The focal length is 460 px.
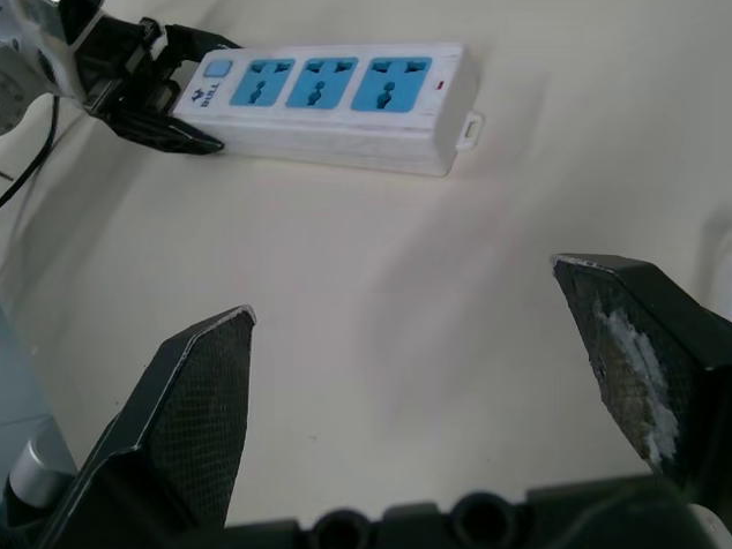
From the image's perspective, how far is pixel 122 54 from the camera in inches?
10.89

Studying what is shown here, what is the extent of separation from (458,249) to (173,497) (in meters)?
0.163

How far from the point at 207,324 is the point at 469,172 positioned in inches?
6.36

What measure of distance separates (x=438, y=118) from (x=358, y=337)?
10.5 centimetres

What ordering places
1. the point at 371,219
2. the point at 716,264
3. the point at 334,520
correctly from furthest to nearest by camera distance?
the point at 371,219 → the point at 716,264 → the point at 334,520

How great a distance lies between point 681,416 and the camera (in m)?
0.062

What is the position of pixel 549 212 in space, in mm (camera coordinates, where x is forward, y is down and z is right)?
(194, -26, 78)

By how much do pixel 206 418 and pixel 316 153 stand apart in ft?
0.638

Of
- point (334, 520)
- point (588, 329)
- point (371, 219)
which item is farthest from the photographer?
point (371, 219)

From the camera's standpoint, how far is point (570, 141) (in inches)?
8.05

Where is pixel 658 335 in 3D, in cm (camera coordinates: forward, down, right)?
(6.5, 0.9, 4.2)

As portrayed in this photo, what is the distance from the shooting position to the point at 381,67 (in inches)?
9.04

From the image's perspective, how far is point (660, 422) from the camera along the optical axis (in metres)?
0.067

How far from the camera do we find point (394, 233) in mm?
220

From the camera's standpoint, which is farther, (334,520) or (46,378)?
(46,378)

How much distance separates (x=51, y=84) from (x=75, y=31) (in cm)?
4.5

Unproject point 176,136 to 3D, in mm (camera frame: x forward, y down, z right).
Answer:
(279, -85, -117)

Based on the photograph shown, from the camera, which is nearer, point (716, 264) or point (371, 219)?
point (716, 264)

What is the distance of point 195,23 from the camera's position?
35.0 cm

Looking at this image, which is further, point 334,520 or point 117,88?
point 117,88

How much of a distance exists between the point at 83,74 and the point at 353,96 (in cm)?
17.3

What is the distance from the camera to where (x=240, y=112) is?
25.5cm

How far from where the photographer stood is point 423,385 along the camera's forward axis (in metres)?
0.186
